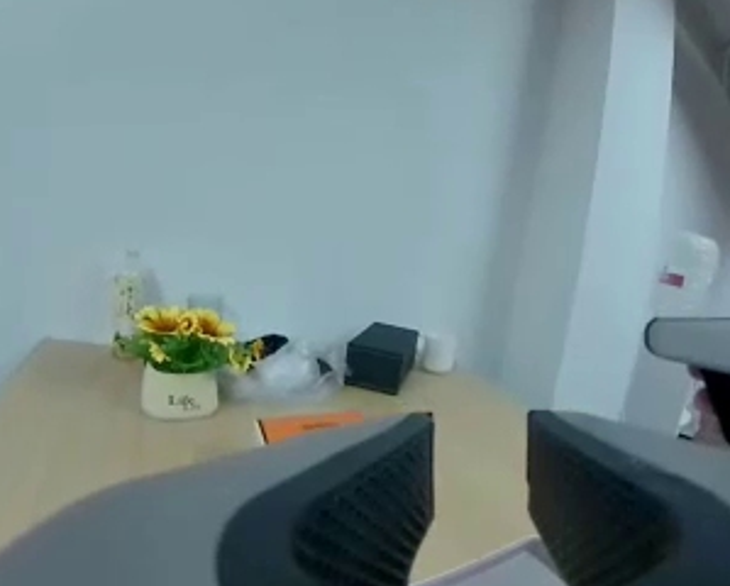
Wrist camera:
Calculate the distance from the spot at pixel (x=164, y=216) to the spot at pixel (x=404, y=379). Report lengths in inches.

25.1 inches

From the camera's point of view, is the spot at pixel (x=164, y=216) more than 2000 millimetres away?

No

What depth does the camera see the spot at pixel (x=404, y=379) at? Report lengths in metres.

0.874 metres

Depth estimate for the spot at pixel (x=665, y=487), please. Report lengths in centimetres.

5.5 centimetres

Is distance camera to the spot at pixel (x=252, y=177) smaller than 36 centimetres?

No

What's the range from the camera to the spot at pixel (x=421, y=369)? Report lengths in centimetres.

97.2 centimetres

